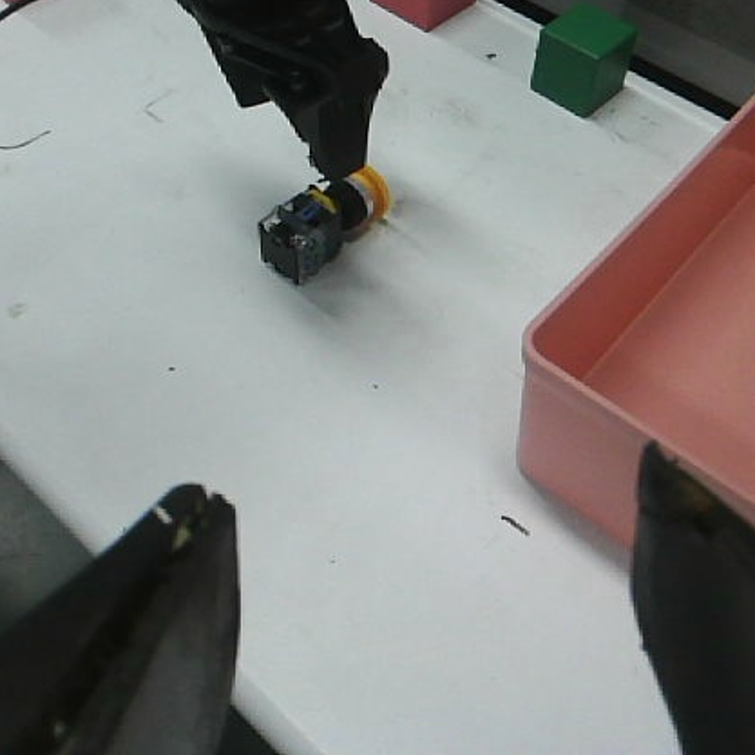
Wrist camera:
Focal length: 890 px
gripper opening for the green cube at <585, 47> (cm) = 6.6
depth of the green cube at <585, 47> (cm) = 58.7
